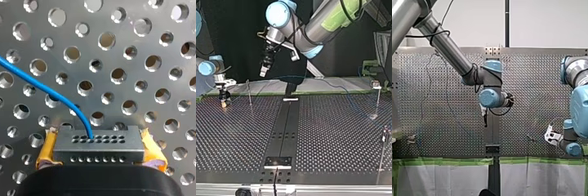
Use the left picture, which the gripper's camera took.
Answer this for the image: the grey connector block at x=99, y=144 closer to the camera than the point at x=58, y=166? no
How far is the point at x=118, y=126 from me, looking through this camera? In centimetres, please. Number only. 15.2
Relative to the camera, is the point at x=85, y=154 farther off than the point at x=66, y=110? no
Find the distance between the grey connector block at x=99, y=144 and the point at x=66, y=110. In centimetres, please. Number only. 3.8
